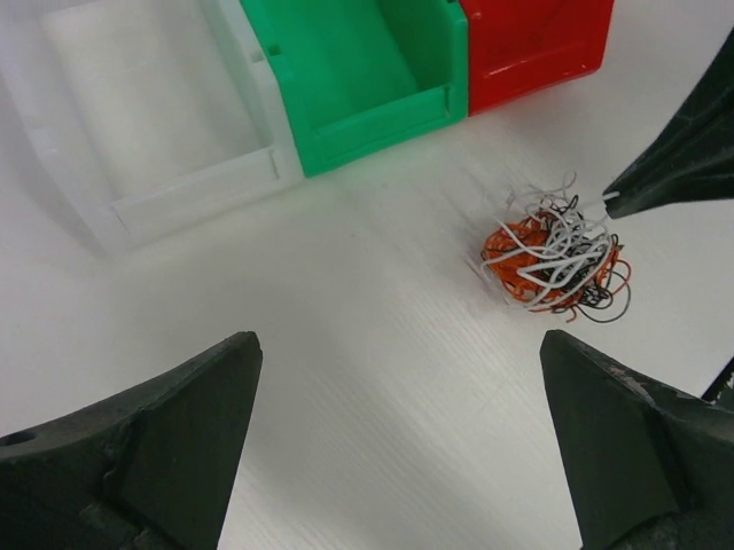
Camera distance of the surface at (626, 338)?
361 millimetres
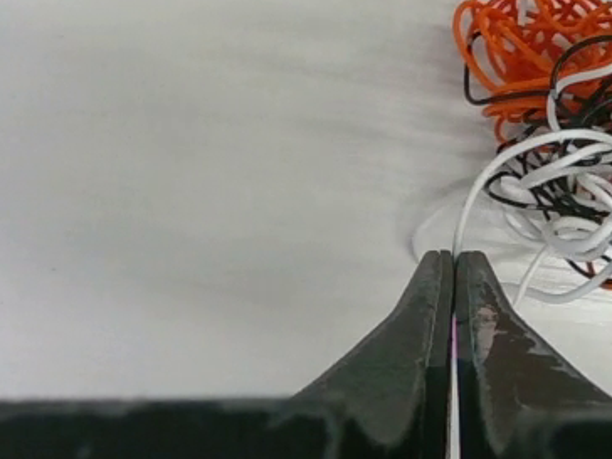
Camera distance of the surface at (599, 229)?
174 millimetres
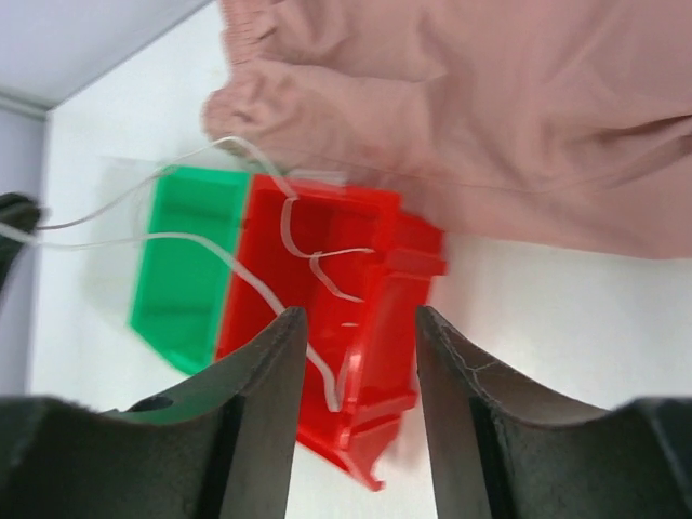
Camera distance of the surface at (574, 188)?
247 millimetres
